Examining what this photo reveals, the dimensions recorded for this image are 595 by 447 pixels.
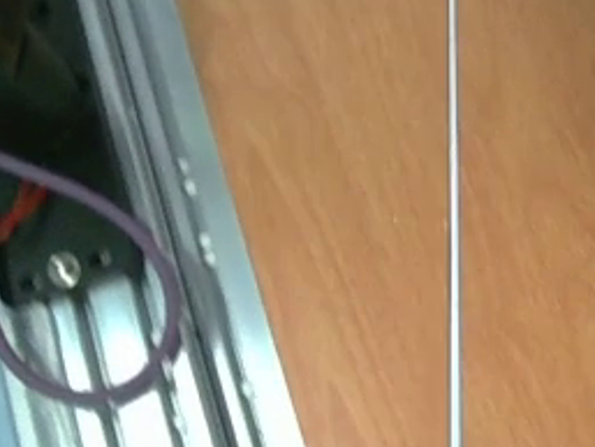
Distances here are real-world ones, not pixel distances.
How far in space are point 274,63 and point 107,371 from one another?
0.581ft

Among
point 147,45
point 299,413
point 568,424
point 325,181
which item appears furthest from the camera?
point 147,45

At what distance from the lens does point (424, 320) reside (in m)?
0.42

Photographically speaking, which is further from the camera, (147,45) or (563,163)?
(147,45)

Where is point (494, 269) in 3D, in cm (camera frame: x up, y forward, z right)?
(-2.2, 42.5, 9.3)

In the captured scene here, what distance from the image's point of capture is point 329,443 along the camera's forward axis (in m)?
0.41

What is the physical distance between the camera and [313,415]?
421 millimetres

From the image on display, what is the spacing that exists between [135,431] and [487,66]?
249 millimetres

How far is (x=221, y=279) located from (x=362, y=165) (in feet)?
0.29

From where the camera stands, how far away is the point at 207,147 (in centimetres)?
48.3

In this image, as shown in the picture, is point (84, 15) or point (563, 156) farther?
point (84, 15)

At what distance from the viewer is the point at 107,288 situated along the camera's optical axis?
0.47 m

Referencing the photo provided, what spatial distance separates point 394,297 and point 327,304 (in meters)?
0.03

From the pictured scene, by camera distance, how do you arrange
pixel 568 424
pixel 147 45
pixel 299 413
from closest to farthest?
1. pixel 568 424
2. pixel 299 413
3. pixel 147 45

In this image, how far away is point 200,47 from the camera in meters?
0.50

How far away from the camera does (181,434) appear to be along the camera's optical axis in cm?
43.3

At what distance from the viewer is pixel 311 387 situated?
0.42m

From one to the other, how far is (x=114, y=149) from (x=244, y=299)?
0.352 feet

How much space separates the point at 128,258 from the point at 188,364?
0.06 meters

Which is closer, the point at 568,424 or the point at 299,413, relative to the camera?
the point at 568,424

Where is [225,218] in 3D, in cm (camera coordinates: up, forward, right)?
(0.1, 46.7, -3.4)

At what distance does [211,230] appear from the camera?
467 millimetres

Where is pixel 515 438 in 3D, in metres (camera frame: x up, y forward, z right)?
(-0.097, 0.395, 0.097)
